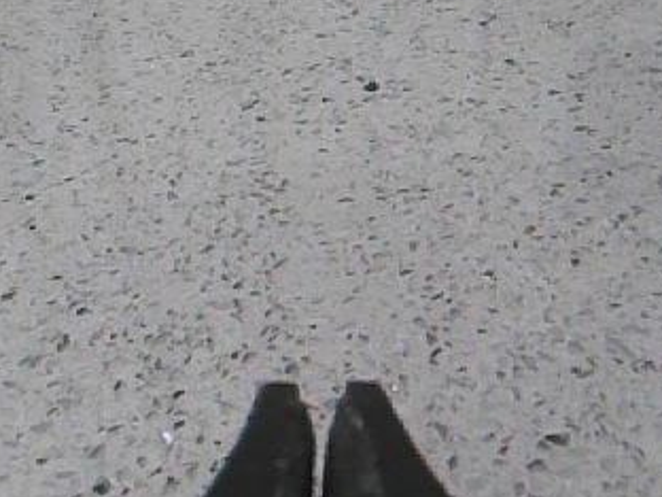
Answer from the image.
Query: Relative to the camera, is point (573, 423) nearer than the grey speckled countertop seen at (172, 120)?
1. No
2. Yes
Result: 2.
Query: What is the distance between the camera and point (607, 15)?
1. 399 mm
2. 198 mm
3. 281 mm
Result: 3.
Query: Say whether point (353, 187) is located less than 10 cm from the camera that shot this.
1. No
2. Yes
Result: 1.
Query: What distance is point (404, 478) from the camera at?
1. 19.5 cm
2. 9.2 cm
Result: 2.
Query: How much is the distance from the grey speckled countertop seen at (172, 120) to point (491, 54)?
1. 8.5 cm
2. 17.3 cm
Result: 1.
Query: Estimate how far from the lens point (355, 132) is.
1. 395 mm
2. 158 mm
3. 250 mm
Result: 3.
